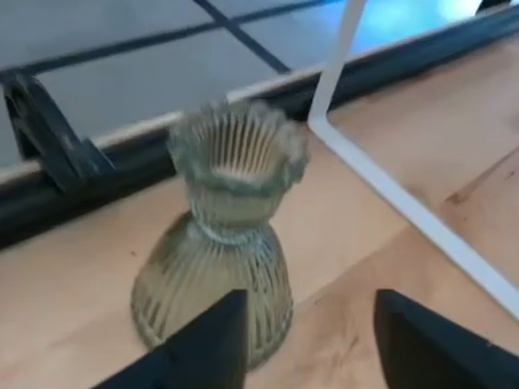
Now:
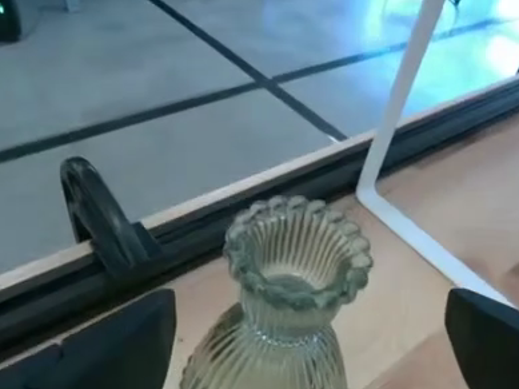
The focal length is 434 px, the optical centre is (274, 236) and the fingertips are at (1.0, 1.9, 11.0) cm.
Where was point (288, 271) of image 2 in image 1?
[232, 167]
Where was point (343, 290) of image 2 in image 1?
[280, 180]
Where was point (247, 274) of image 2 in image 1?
[189, 164]
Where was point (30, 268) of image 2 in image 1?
out of view
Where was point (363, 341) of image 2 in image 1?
[308, 258]
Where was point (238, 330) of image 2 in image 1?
[185, 233]
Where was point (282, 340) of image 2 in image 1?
[226, 235]
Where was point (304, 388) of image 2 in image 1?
[248, 288]
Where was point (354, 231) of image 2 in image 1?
[292, 132]
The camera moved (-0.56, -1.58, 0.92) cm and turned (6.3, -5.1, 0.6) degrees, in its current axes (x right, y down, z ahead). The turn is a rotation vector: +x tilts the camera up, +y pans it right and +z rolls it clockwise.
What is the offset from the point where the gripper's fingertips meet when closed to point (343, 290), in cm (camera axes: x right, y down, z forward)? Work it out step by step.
Match in image 1: (280, 180)
Lens distortion: small
Corrected for the turn = (280, 180) rotated by (-6.3, 5.1, -0.6) degrees = (318, 228)
Disparity in y = 228 - 290 = -62 px
Pixels from centre = 228 - 236 = -8 px
Depth = (focal length * move down - pixels from centre * move ahead) / disparity = (434 * (-1.58) - (-8) * 0.92) / (-62) = (-685.72 - (-7.36)) / (-62) = -678.36 / (-62) = 10.9 cm
Right of the camera = (x - centre x) * depth / focal length = (343 - 274) * 10.9 / 434 = 1.7 cm
Down from the camera = (y - centre y) * depth / focal length = (290 - 236) * 10.9 / 434 = 1.4 cm
Offset = (right, down, depth) - fingertips = (1.7, 1.4, 10.9) - (1.0, 1.9, 11.0) = (0.7, -0.5, -0.1) cm
Between the fingers? yes
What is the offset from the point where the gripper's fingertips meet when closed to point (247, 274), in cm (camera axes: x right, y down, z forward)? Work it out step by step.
Match in image 1: (189, 164)
Lens distortion: small
Corrected for the turn = (189, 164) rotated by (-6.3, 5.1, -0.6) degrees = (229, 214)
Disparity in y = 214 - 274 = -60 px
Pixels from centre = 214 - 236 = -22 px
Depth = (focal length * move down - pixels from centre * move ahead) / disparity = (434 * (-1.58) - (-22) * 0.92) / (-60) = (-685.72 - (-20.24)) / (-60) = -665.48 / (-60) = 11.1 cm
Right of the camera = (x - centre x) * depth / focal length = (247 - 274) * 11.1 / 434 = -0.7 cm
Down from the camera = (y - centre y) * depth / focal length = (274 - 236) * 11.1 / 434 = 1.0 cm
Offset = (right, down, depth) - fingertips = (-0.7, 1.0, 11.1) - (1.0, 1.9, 11.0) = (-1.7, -0.9, 0.1) cm
Between the fingers? yes
